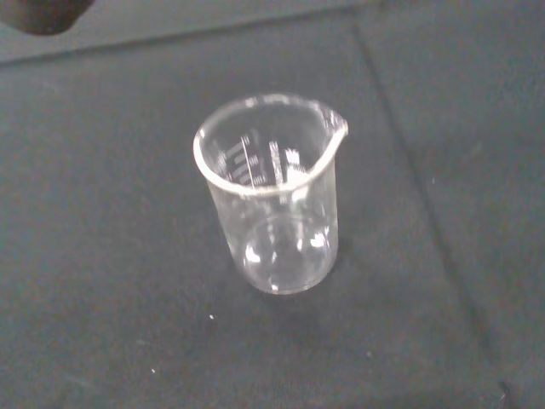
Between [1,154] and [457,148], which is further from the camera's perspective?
[1,154]

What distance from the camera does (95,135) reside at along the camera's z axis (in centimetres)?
40.1

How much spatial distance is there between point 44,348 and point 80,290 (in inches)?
1.47

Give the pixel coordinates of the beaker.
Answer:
[272, 195]

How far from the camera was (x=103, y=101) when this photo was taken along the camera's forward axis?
1.399ft

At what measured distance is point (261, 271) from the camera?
0.28 meters

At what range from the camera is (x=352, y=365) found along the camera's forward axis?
0.876 feet

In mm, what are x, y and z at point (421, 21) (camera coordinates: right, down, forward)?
(125, -158, 449)

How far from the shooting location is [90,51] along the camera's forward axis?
0.47 m

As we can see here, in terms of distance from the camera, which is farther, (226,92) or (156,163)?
(226,92)

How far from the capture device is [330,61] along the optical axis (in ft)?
1.40

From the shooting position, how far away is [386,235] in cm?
31.5

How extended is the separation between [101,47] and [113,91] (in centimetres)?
7.0

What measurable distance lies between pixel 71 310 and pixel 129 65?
0.24 metres

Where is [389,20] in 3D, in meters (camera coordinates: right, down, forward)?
(0.099, -0.160, 0.455)

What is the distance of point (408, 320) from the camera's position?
279 mm

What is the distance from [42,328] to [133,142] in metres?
0.15

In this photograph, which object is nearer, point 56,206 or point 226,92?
point 56,206
